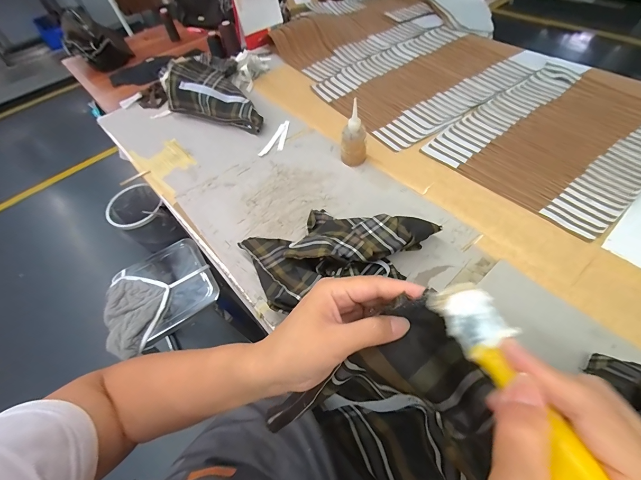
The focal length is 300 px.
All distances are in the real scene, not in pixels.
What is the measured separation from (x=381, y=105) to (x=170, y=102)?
64.3 centimetres

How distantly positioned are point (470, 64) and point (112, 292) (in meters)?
1.33

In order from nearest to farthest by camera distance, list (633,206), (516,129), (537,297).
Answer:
(537,297)
(633,206)
(516,129)

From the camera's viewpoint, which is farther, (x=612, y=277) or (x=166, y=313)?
(x=166, y=313)

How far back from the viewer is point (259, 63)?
3.389ft

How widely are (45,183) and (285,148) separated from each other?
176.2 centimetres

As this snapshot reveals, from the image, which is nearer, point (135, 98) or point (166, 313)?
point (166, 313)

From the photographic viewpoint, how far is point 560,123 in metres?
0.79

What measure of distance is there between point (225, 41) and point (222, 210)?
32.66 inches

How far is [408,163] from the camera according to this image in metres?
0.76

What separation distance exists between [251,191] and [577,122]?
876 millimetres

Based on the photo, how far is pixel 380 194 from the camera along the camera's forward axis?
28.01 inches

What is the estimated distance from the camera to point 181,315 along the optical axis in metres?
0.84

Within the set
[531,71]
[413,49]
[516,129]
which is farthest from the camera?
[413,49]

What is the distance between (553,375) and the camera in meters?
0.14

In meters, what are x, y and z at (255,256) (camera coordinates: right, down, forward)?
(-0.128, 0.033, 0.587)

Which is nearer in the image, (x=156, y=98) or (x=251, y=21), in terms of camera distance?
(x=156, y=98)

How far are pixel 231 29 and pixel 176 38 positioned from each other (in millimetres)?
366

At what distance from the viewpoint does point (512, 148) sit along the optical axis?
2.494 ft

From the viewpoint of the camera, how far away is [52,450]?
21.1 cm

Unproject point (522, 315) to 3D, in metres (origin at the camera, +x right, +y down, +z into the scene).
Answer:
(0.356, 0.134, 0.525)

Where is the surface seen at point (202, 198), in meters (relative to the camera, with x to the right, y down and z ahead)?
(-0.286, -0.101, 0.722)

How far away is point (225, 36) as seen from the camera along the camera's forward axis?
112.1cm
